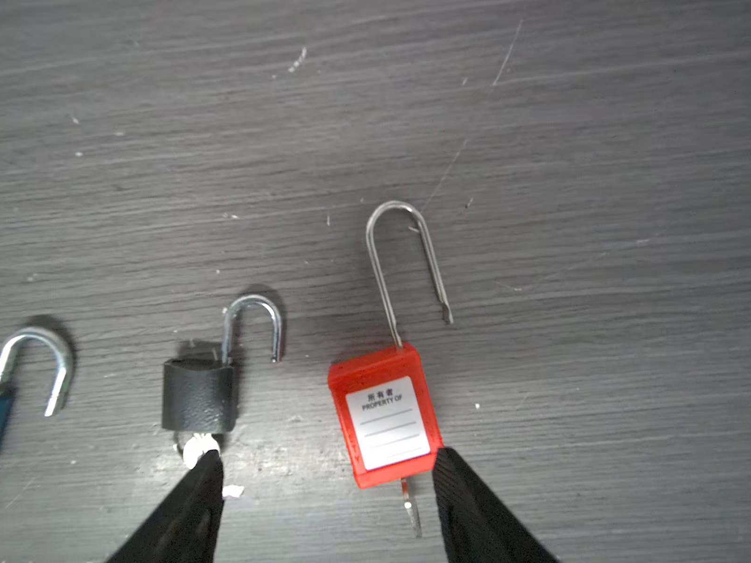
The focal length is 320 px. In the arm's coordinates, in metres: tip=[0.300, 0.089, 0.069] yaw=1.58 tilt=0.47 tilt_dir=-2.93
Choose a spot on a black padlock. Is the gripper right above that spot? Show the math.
Black padlock: pixel (199, 398)
Where the gripper would land: (336, 417)
Offset right in the picture ≈ -0.060 m
Offset up in the picture ≈ 0.005 m
Picture right, in the arm's axes = (cos(yaw), sin(yaw)) = (cos(1.58), sin(1.58)) = (-0.009, 1.000)
Picture up, in the arm's axes = (-sin(yaw), cos(yaw)) = (-1.000, -0.009)
Move = offset right × picture right + offset up × picture up = -0.060 × (-0.009, 1.000) + 0.005 × (-1.000, -0.009) = (-0.004, -0.060) m
Target = tip + move = (0.300, 0.089) + (-0.004, -0.060) = (0.296, 0.029) m
Length of the move = √((-0.004)² + (-0.060)²) = 0.060 m
Lined up (within 0.02 m)? 0.060 ≥ 0.02, so no
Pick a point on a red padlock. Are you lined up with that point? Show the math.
Red padlock: pixel (386, 414)
Where the gripper would land: (336, 417)
Offset right in the picture ≈ 0.020 m
Offset up in the picture ≈ 0.001 m
Picture right, in the arm's axes = (cos(yaw), sin(yaw)) = (cos(1.58), sin(1.58)) = (-0.009, 1.000)
Picture up, in the arm's axes = (-sin(yaw), cos(yaw)) = (-1.000, -0.009)
Move = offset right × picture right + offset up × picture up = 0.020 × (-0.009, 1.000) + 0.001 × (-1.000, -0.009) = (-0.001, 0.020) m
Target = tip + move = (0.300, 0.089) + (-0.001, 0.020) = (0.299, 0.109) m
Length of the move = √((-0.001)² + 0.020²) = 0.02002 m
Lined up (within 0.02 m)? 0.02002 ≥ 0.02, so no
